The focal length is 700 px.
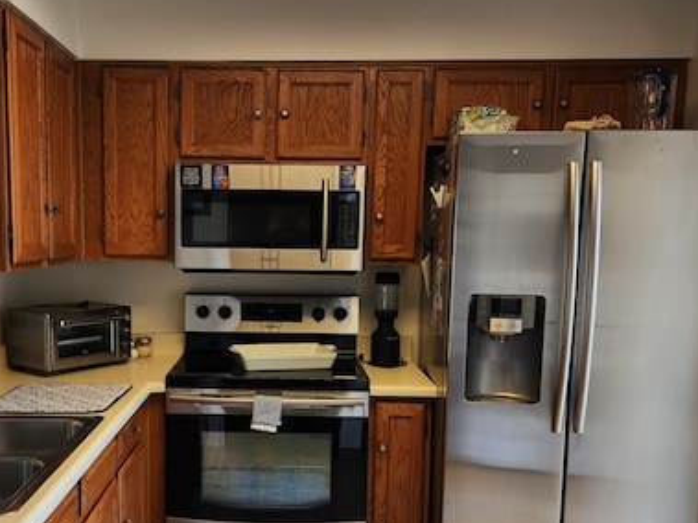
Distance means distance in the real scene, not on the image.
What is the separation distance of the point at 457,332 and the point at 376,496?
75 centimetres

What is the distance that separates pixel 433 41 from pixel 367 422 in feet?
5.22

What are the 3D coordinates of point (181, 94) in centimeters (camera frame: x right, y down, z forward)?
(-71, -69, 294)

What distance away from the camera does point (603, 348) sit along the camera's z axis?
2.47 metres

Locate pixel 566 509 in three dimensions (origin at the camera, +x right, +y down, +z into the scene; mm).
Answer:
(754, 871, 2485)

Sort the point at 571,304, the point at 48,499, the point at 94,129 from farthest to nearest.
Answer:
the point at 94,129 → the point at 571,304 → the point at 48,499

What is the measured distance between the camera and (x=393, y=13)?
3.04 m

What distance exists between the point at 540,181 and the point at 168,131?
4.91 ft

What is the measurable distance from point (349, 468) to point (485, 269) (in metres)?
0.90

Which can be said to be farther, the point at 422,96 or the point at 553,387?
the point at 422,96

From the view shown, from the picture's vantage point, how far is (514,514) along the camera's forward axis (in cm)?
249

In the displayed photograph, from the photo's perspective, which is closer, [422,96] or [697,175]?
[697,175]

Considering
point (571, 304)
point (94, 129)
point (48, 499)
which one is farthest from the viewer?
point (94, 129)

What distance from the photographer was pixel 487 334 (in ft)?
8.33

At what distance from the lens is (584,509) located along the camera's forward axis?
2.48 m

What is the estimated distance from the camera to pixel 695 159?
2.46m

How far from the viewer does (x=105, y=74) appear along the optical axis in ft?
9.55

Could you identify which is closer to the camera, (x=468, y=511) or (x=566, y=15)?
(x=468, y=511)

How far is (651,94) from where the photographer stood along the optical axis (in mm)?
2739

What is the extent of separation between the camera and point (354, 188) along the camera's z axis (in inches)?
113

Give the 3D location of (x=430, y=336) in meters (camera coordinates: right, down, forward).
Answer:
(0.32, 0.30, 2.84)

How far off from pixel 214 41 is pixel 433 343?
5.07 feet

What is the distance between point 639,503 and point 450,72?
180 centimetres
